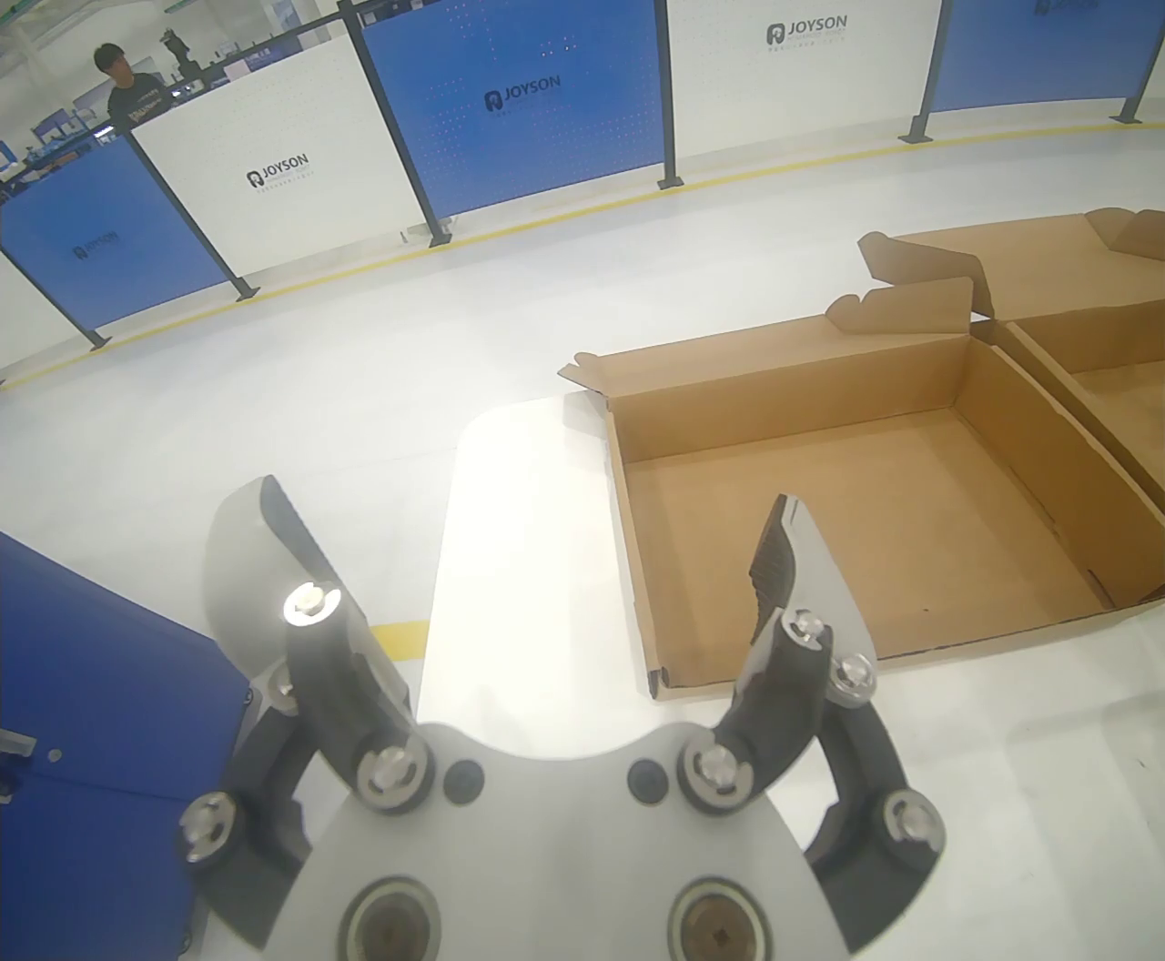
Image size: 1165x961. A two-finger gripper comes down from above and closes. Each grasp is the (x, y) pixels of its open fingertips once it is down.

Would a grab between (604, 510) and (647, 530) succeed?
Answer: Yes

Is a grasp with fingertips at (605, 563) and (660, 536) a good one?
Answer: Yes

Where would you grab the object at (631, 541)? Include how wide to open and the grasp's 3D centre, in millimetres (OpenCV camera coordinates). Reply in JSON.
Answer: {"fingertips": [[609, 547], [650, 532]], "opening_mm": 32, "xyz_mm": [47, 44, 317]}

